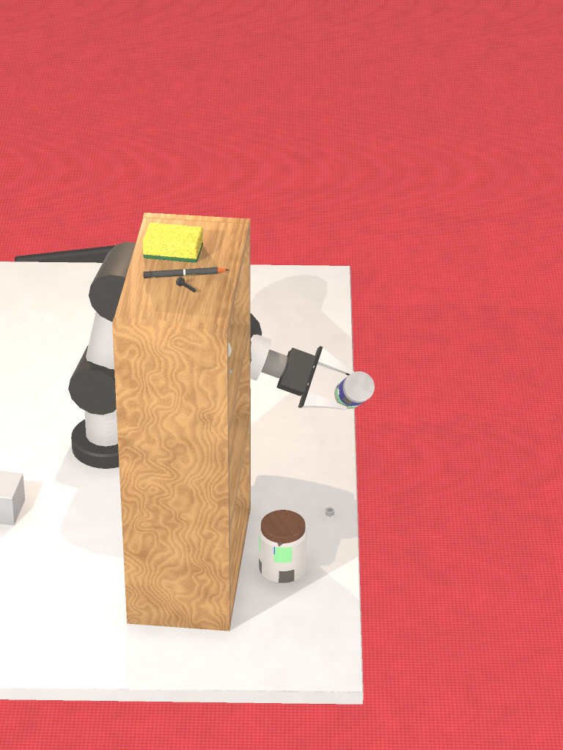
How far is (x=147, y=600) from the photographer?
3532 millimetres

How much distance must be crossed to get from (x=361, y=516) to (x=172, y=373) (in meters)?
2.083

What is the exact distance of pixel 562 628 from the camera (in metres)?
4.931

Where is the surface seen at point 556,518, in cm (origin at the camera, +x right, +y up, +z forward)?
(70.0, -36.7, 526.0)

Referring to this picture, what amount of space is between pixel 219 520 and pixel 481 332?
8.648 ft

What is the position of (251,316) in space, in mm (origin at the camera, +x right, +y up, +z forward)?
(-54, 106, 3748)

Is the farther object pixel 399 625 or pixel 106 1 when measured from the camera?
pixel 106 1

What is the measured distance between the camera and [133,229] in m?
6.371

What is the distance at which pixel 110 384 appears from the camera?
3.805 metres

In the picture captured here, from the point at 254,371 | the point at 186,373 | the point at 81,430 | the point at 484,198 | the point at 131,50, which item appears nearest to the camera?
the point at 186,373

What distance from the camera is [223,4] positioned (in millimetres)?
7656

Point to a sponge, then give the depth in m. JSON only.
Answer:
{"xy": [173, 242], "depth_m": 3.326}

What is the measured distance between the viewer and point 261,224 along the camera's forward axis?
640.2 cm

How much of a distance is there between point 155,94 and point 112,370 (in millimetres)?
3412

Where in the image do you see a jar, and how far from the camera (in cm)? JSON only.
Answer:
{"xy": [282, 546], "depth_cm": 360.1}

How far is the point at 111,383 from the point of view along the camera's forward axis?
12.474ft

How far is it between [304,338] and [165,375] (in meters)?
1.054

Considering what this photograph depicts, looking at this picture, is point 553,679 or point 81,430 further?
point 553,679

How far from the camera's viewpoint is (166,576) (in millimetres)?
3497
